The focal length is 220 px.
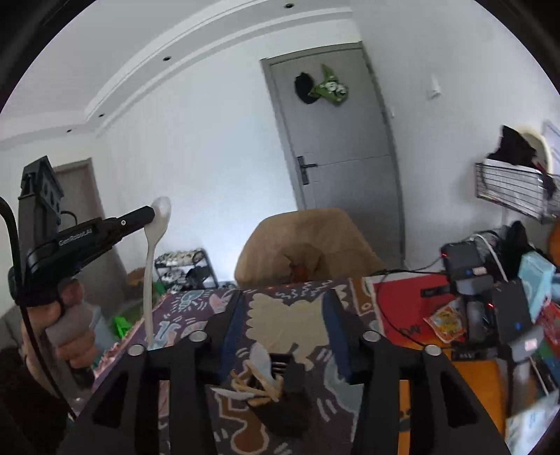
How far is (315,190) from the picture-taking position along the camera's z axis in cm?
169.5

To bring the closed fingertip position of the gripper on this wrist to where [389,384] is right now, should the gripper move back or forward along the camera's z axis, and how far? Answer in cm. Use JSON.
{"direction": "back", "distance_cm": 7.8}

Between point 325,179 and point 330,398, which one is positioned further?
point 325,179

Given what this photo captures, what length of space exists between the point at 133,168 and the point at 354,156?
2.300 metres

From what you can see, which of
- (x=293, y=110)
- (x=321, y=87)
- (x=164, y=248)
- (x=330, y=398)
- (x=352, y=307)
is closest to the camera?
(x=330, y=398)

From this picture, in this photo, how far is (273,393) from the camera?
0.176 metres

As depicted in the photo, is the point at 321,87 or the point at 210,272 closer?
the point at 321,87

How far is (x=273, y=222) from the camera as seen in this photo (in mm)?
845

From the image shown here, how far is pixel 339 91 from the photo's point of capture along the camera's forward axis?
1277mm

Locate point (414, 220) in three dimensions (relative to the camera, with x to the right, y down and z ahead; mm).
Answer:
(950, -148, 1353)

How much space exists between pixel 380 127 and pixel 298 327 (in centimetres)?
160.6

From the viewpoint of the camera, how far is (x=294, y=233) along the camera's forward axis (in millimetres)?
793

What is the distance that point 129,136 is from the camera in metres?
1.786

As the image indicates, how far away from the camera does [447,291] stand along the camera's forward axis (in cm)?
30.8

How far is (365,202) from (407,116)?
0.805 m

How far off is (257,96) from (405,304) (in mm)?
1767

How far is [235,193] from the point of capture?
5.996ft

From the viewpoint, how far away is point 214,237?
203.9 cm

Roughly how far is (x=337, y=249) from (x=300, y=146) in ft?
3.882

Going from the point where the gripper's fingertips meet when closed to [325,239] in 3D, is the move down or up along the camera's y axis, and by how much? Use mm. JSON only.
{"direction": "up", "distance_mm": 43}

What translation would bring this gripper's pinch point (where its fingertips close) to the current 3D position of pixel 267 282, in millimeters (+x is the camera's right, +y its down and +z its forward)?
(-61, 121, 681)

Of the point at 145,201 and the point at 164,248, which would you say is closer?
the point at 145,201

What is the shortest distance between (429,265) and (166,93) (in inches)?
106.07

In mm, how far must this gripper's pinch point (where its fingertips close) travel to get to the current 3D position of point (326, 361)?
287

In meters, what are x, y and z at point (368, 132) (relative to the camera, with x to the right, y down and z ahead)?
(0.663, -0.841, 1.434)

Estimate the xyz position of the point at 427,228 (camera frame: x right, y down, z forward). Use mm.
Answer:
(890, -76, 1115)

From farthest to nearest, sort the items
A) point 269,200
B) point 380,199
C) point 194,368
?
point 269,200
point 380,199
point 194,368
